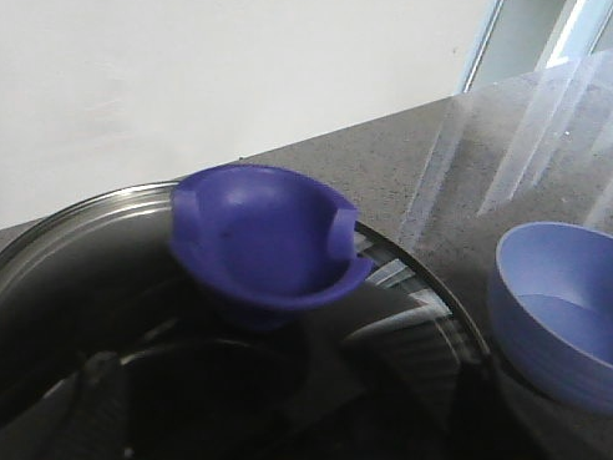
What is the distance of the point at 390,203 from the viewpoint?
0.56 m

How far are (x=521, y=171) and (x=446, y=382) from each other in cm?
51.5

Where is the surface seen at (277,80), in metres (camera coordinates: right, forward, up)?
(-0.026, 0.536, 0.131)

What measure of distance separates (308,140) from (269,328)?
18.02 inches

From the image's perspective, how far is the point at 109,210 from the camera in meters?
0.24

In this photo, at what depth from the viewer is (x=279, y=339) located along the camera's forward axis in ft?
0.65

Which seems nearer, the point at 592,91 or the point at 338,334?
the point at 338,334

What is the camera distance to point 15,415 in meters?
0.17

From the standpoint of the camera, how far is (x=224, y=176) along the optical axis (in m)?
0.19

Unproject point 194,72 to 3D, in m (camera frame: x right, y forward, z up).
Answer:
(-0.084, 0.463, 0.119)

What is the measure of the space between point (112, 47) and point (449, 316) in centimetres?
29.0

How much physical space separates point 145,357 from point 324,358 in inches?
2.22

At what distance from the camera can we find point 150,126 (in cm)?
45.7

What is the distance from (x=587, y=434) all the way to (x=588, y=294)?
0.10m

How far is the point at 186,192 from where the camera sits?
0.18m

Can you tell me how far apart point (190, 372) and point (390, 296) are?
8.0 centimetres

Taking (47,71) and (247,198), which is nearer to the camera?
(247,198)

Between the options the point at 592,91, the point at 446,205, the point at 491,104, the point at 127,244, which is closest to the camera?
the point at 127,244

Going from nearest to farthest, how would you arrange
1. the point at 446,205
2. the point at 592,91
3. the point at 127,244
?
the point at 127,244 < the point at 446,205 < the point at 592,91

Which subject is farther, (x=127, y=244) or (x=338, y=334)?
(x=127, y=244)

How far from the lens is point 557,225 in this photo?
45.0cm

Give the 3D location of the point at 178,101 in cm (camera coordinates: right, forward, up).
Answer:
(-9.7, 46.6, 9.8)

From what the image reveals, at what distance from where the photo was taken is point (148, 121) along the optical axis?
1.489ft
